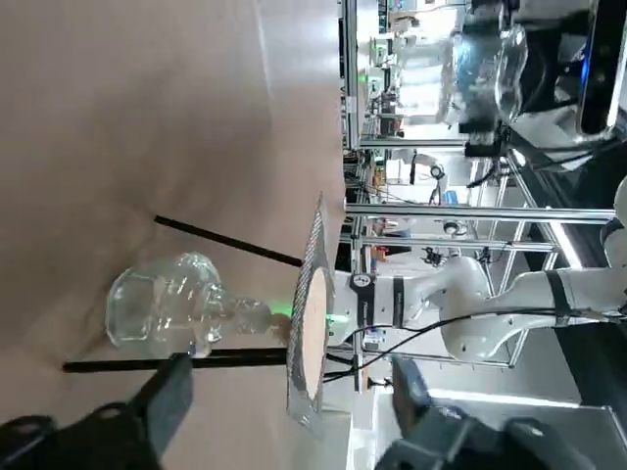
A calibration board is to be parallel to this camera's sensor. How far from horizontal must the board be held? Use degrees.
79 deg.
